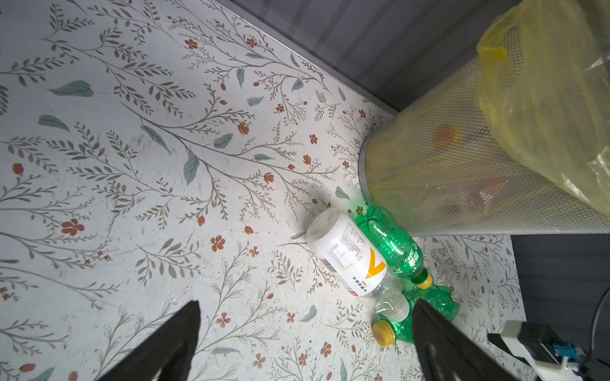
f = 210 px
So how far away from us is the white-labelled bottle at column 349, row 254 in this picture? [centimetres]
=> ~26.3 cm
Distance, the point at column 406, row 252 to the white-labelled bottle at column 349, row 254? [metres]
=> ~0.113 m
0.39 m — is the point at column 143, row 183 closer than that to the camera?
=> yes
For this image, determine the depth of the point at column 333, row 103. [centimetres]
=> ~40.6 cm
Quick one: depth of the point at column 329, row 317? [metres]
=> ~0.303 m
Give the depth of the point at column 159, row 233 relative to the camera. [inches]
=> ~9.0 in
